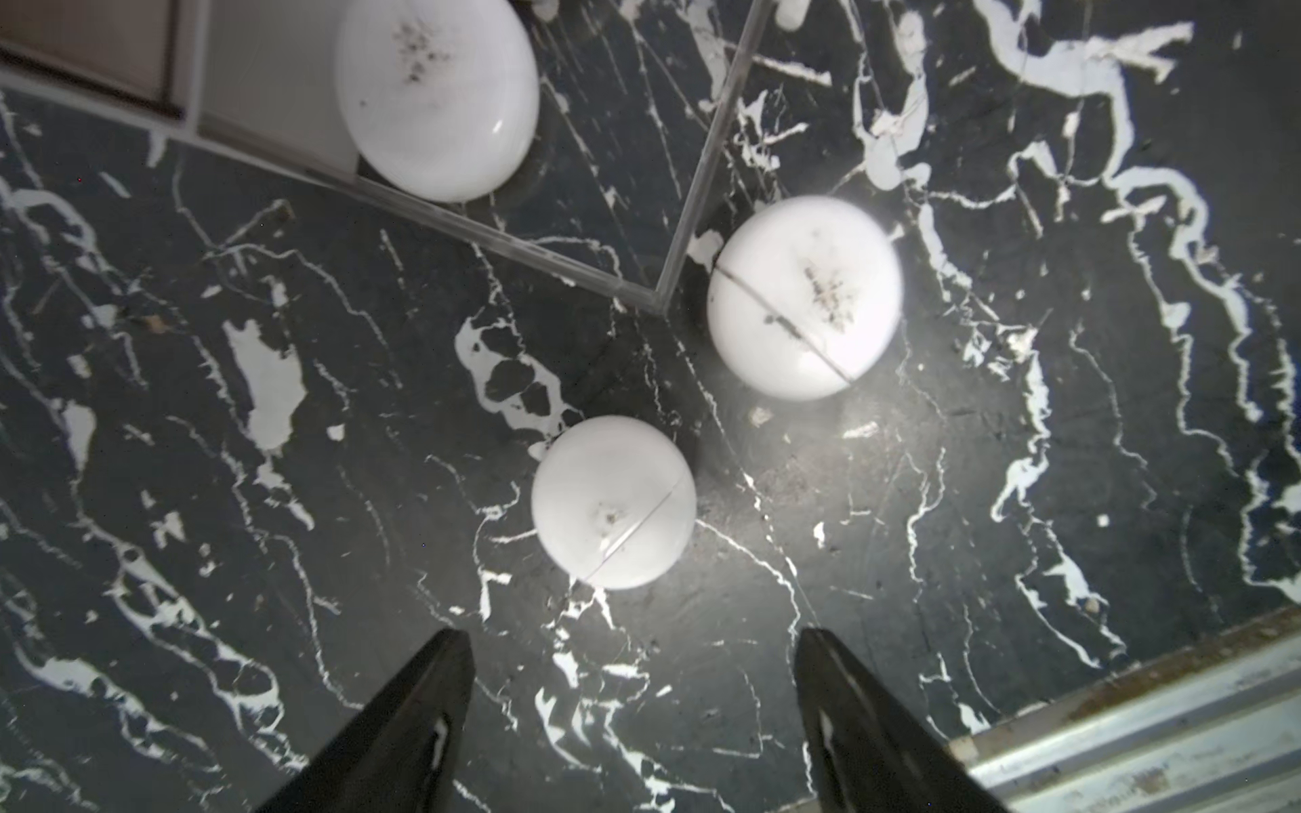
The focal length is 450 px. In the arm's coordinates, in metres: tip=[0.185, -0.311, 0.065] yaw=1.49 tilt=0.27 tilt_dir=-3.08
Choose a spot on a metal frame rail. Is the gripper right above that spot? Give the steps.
Metal frame rail: pixel (1161, 725)
Spot straight below the gripper: (642, 557)
Offset right in the picture ≈ 0.178 m
Offset up in the picture ≈ -0.067 m
Picture right, in the arm's axes = (cos(yaw), sin(yaw)) = (cos(1.49), sin(1.49)) = (0.081, 0.997)
Picture up, in the arm's axes = (-sin(yaw), cos(yaw)) = (-0.997, 0.081)
Move = offset right · picture right + offset up · picture up = 0.178 · (0.081, 0.997) + (-0.067) · (-0.997, 0.081) = (0.081, 0.172) m
Target = tip + move = (0.185, -0.311) + (0.081, 0.172) = (0.266, -0.139) m
Distance to move = √(0.081² + 0.172²) = 0.190 m
Lined up (within 0.02 m)? 0.190 ≥ 0.02, so no
